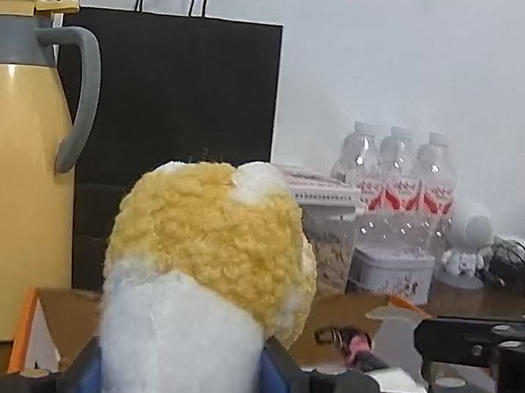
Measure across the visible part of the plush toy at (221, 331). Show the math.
True span ≈ 5.2 cm
Endpoints: (100, 323), (296, 337)
Apparent span = √((296 − 100)² + (337 − 323)²) = 196 px
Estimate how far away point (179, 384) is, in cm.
11.8
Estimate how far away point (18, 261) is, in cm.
47.0
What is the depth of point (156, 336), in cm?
12.2
